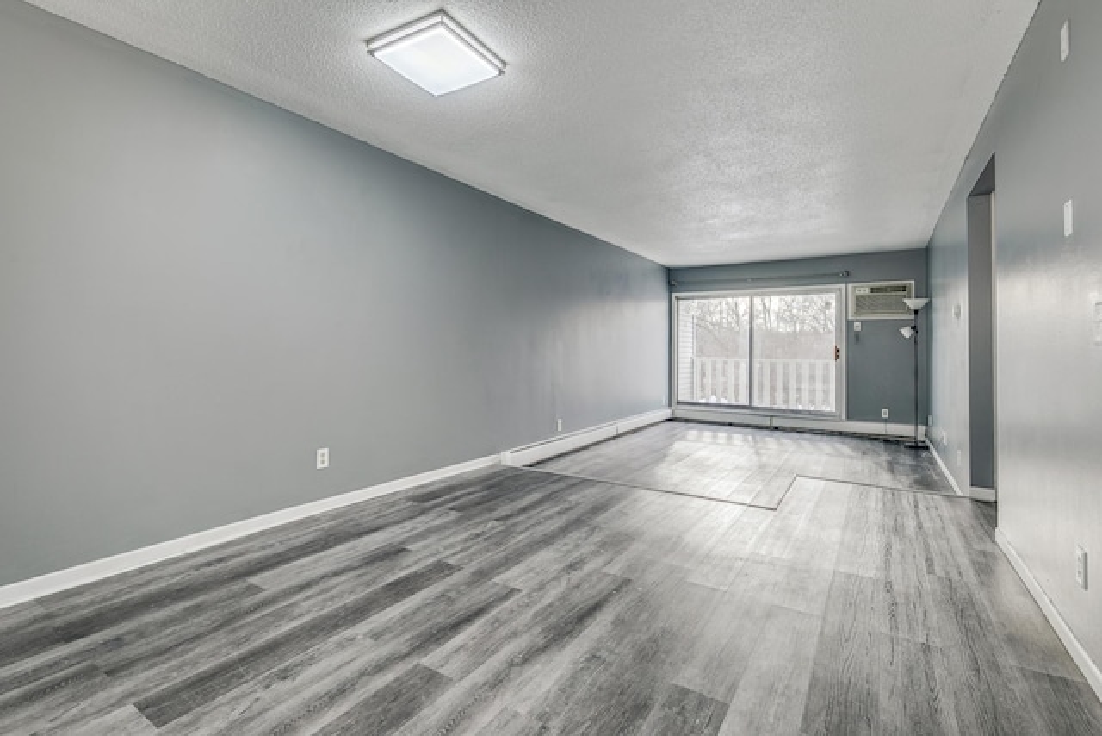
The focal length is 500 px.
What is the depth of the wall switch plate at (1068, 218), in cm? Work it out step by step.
Opposite edges: (1067, 200), (1068, 236)
Physical size ~ 12.4 cm
Apparent size = sqrt((1068 - 1067)**2 + (236 - 200)**2) = 36 px
Depth = focal length * physical size / apparent size = 500 * 12.4 / 36 = 172.2 cm
